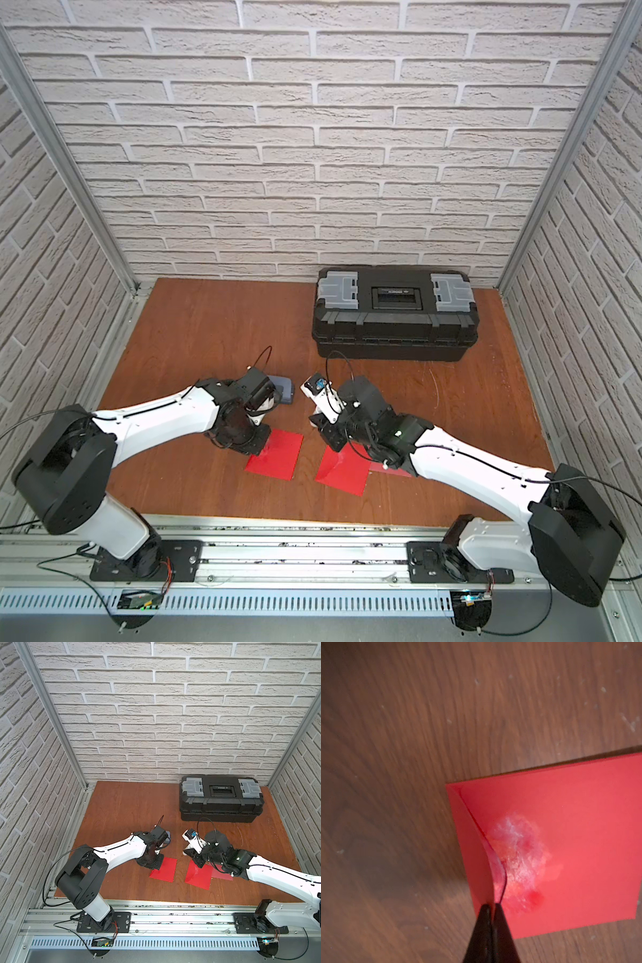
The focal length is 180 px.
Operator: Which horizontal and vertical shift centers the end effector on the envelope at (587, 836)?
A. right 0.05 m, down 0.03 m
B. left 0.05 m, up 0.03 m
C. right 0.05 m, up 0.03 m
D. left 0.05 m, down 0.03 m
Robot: C
